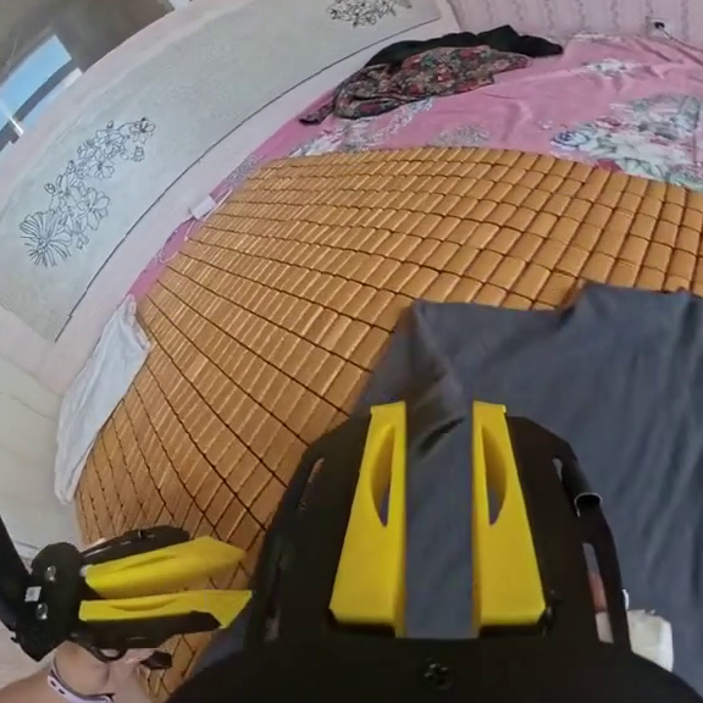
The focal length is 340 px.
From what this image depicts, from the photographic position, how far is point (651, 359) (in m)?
0.175

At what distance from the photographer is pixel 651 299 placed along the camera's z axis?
190 mm

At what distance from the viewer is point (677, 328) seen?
0.562 ft

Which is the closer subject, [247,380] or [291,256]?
[247,380]

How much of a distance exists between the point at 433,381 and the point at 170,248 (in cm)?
83.1

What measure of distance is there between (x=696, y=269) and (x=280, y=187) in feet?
2.263

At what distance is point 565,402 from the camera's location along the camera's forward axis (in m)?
0.194

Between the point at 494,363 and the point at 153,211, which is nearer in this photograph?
the point at 494,363

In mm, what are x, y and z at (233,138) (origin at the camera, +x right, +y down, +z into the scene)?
(-359, -603, 877)

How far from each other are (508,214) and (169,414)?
46.8cm

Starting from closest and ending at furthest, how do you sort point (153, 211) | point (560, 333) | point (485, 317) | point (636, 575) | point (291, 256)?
point (636, 575), point (560, 333), point (485, 317), point (291, 256), point (153, 211)

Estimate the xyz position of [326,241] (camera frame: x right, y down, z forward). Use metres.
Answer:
(-0.036, -0.144, 0.444)

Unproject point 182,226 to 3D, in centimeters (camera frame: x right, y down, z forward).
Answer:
(-46.2, -33.8, 86.1)

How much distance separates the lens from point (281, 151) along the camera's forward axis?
0.836m

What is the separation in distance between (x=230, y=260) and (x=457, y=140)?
0.410m

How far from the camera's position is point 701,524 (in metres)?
0.109

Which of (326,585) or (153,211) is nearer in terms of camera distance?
(326,585)

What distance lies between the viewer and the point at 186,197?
0.860m

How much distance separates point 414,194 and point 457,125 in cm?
23.0

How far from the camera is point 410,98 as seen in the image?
67.6 centimetres

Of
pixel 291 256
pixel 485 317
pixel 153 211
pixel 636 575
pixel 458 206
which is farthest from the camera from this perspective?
pixel 153 211

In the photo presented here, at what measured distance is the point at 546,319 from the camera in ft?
0.770

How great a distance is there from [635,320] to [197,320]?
0.548 m
